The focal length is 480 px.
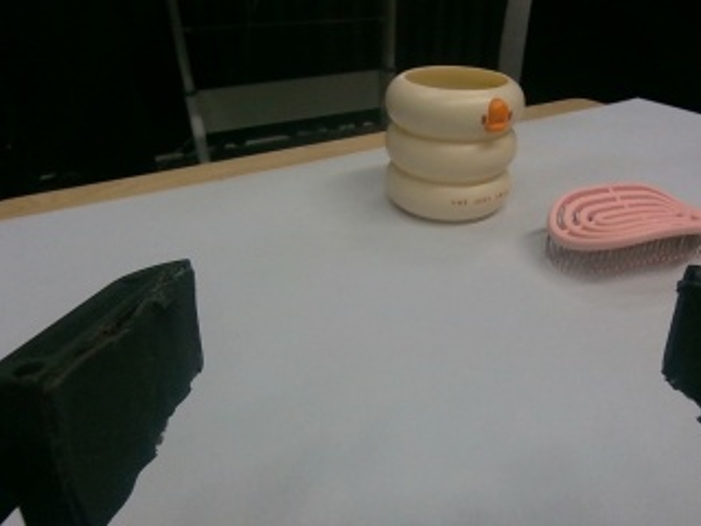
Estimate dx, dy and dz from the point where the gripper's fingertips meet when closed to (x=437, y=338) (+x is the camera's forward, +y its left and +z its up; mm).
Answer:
(147, -29, -34)

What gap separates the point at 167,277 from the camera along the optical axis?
0.273ft

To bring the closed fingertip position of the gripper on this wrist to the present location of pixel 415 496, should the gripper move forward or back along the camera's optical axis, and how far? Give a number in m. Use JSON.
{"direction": "forward", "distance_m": 0.072}

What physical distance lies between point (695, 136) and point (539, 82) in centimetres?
112.7

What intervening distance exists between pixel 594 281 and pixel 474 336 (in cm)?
10.2

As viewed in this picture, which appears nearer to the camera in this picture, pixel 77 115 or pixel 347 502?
pixel 347 502

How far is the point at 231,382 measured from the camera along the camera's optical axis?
23.9 centimetres

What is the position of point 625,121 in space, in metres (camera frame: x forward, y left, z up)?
(0.567, -0.344, 0.177)

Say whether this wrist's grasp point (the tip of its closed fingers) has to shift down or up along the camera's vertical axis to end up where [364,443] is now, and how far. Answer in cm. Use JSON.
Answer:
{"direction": "down", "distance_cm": 7.1}

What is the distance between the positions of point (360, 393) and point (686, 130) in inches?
21.64

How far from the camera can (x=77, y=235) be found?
36.5cm

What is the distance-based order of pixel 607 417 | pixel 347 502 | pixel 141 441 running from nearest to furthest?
pixel 141 441 < pixel 347 502 < pixel 607 417

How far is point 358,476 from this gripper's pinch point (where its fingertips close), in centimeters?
11.4

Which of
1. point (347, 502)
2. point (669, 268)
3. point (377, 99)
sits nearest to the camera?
point (347, 502)

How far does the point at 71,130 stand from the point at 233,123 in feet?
1.719

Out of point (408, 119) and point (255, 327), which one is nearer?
point (255, 327)

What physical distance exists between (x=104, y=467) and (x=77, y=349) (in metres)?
0.017

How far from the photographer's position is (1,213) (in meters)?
0.449

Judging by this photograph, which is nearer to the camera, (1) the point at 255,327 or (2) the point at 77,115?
(1) the point at 255,327

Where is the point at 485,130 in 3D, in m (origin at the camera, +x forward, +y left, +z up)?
(0.319, -0.093, 0.091)

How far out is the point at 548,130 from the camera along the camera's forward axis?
54.7 centimetres

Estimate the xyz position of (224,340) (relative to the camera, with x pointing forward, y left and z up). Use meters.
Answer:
(0.264, 0.068, -0.042)

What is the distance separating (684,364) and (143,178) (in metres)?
0.517

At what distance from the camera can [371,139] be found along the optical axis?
583mm

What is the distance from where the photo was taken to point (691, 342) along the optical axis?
0.078 meters

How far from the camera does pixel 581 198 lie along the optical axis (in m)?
0.325

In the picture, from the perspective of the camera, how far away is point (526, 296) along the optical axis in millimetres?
287
